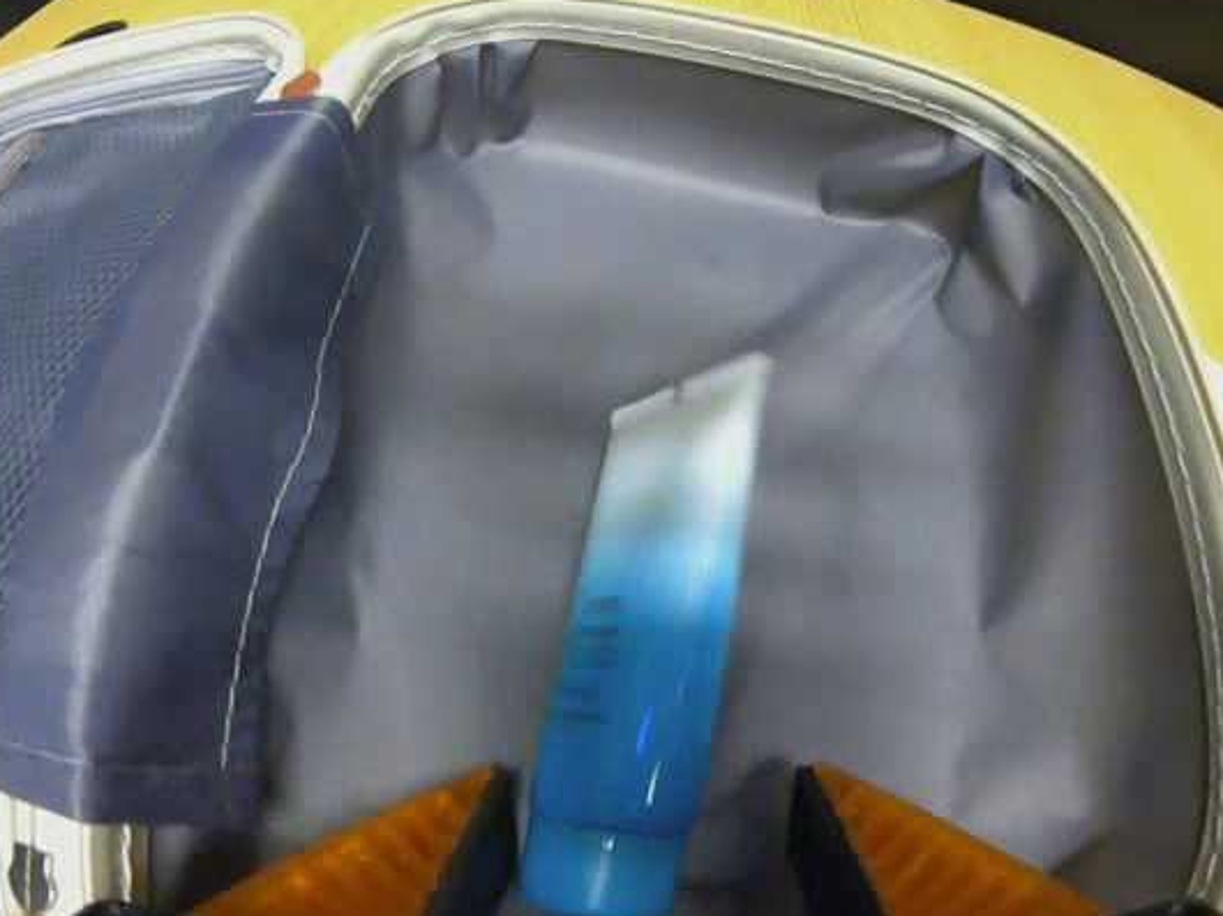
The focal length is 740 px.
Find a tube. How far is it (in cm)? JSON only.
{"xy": [628, 734], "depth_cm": 12.3}
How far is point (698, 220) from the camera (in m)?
0.213
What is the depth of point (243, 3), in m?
0.274
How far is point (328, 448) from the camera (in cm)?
13.6
